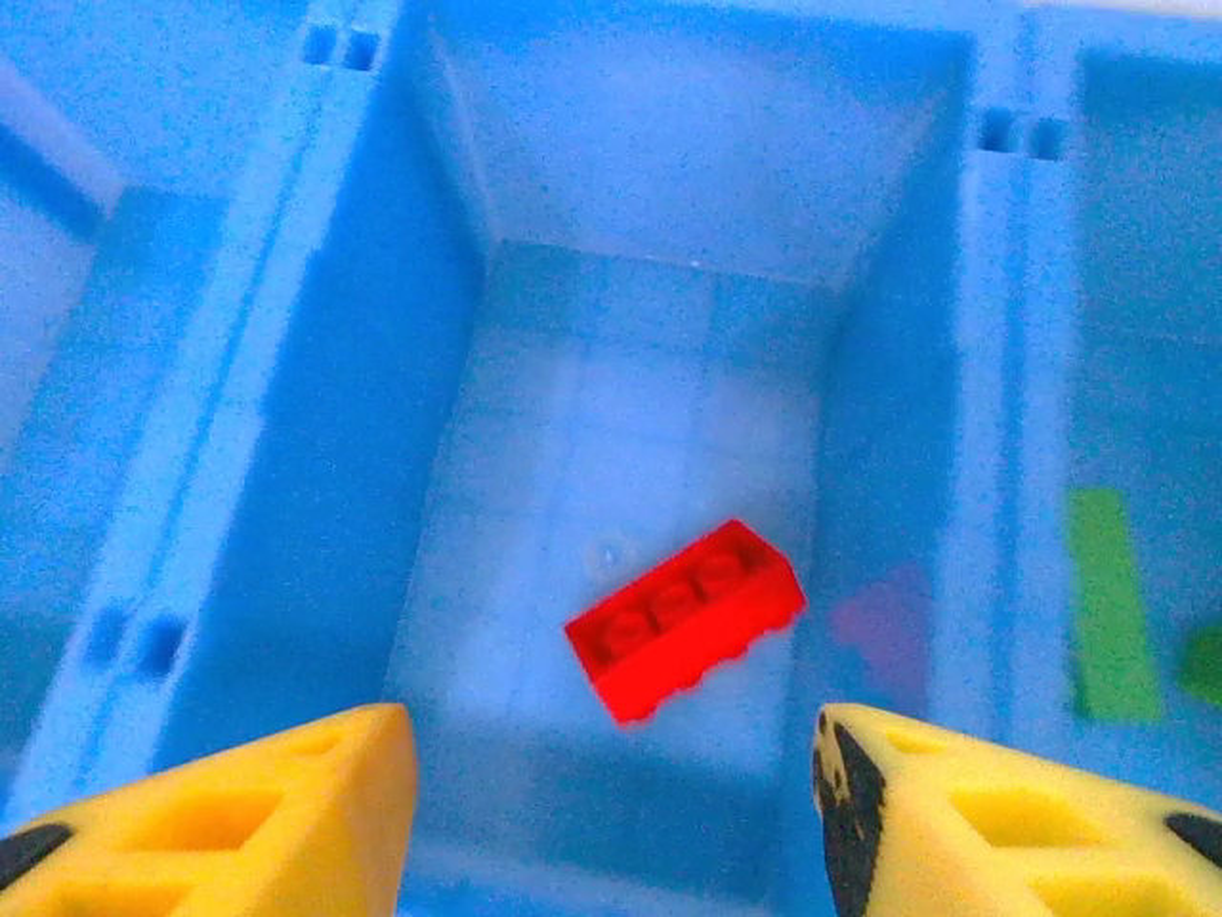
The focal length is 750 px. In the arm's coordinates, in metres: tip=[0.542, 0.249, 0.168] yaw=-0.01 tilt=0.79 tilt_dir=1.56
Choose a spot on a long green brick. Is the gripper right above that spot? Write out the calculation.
Long green brick: pixel (1117, 673)
Spot straight below the gripper: (614, 728)
Gap right in the picture ≈ 0.137 m
Gap up in the picture ≈ 0.012 m
Picture right, in the arm's axes = (cos(yaw), sin(yaw)) = (cos(-0.01), sin(-0.01)) = (1.000, -0.010)
Picture up, in the arm's axes = (-sin(yaw), cos(yaw)) = (0.010, 1.000)
Move = gap right × picture right + gap up × picture up = 0.137 × (1.000, -0.010) + 0.012 × (0.010, 1.000) = (0.137, 0.011) m
New position = tip + move = (0.542, 0.249) + (0.137, 0.011) = (0.679, 0.260) m
Distance to move = √(0.137² + 0.011²) = 0.137 m
Lined up (within 0.02 m)? 0.137 ≥ 0.02, so no
